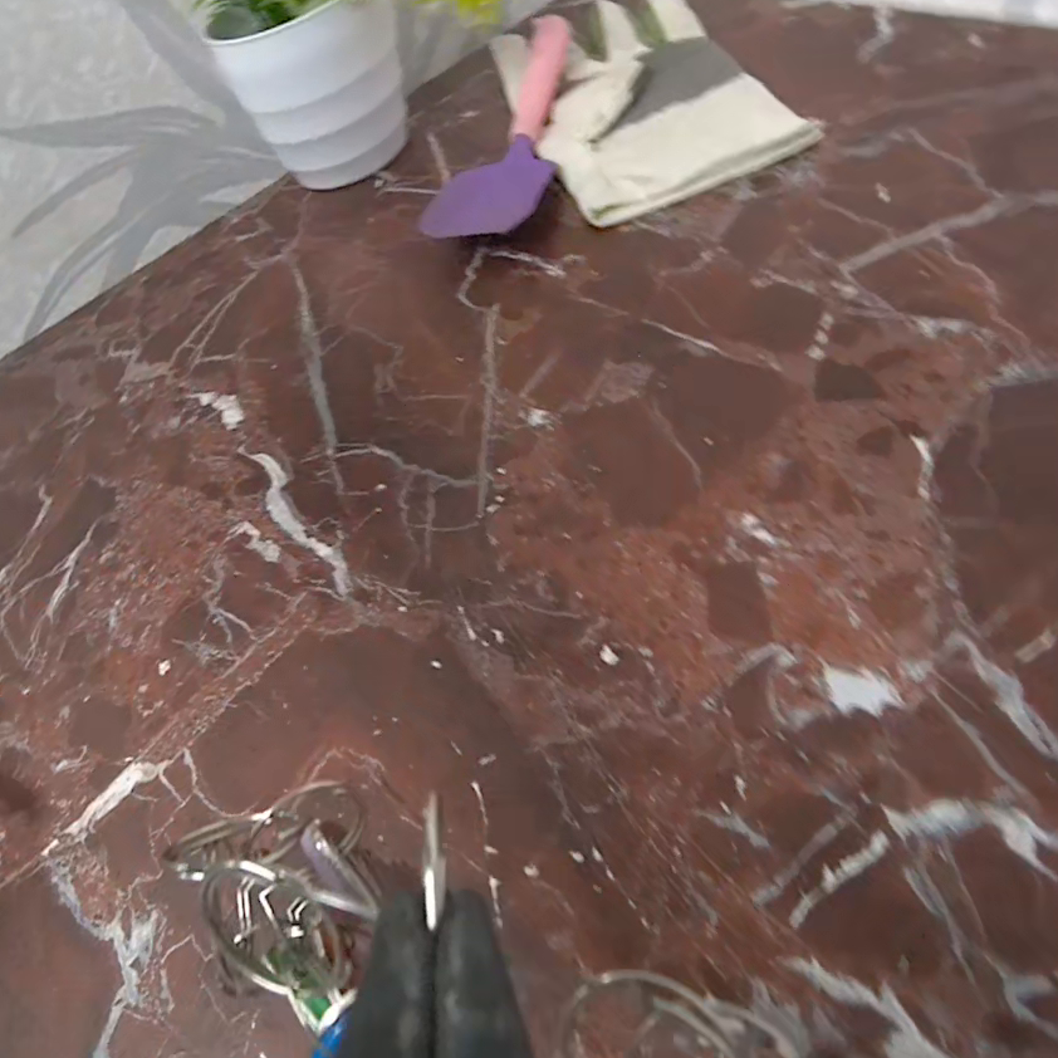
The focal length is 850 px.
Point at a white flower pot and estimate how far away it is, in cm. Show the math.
Position in the image: (314, 77)
Opposite edges: (298, 17), (351, 182)
Span in the image = √((351 - 298)² + (182 - 17)²) = 173 px
Actual span ≈ 11.2 cm
Depth = focal length × actual span / span in the image = 850 × 11.2 / 173 = 55.0 cm
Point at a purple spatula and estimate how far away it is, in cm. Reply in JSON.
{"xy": [490, 197], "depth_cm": 51.5}
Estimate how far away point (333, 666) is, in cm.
33.7
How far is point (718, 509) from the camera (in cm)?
32.7
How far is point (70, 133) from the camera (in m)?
0.65
